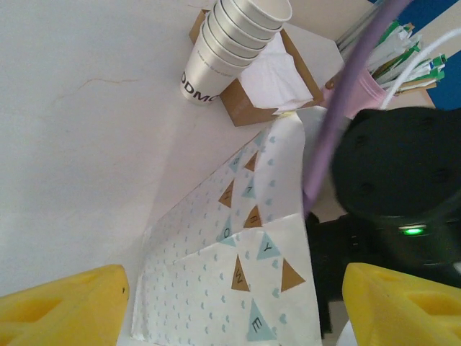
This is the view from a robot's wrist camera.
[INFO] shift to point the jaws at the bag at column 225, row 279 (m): left: 0.00, then down: 0.04
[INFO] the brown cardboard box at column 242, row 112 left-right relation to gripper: right
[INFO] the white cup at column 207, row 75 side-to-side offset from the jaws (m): left: 0.04
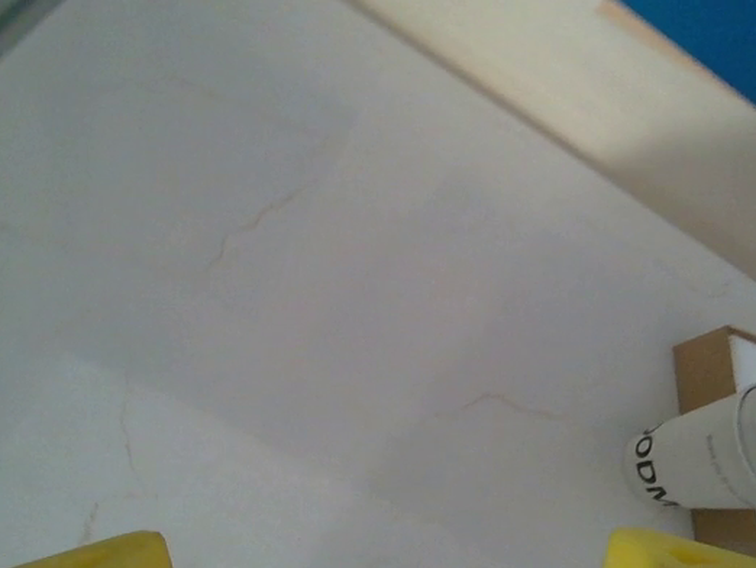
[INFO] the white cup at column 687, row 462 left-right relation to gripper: right
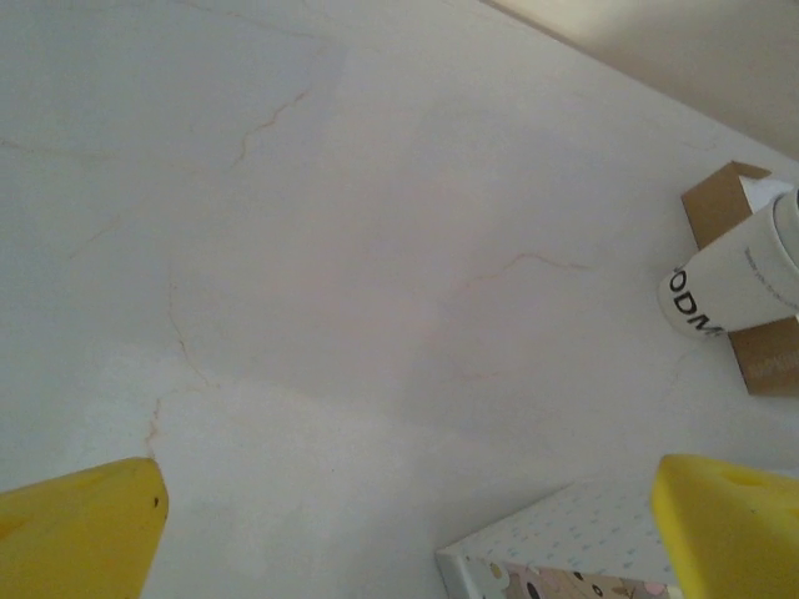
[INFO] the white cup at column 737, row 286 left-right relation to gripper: right
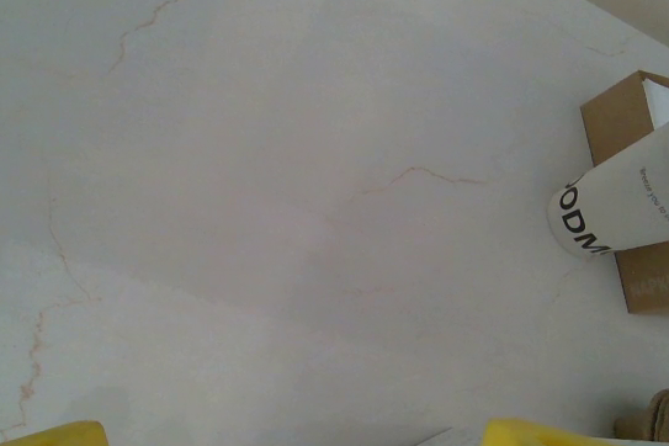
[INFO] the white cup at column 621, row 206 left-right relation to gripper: right
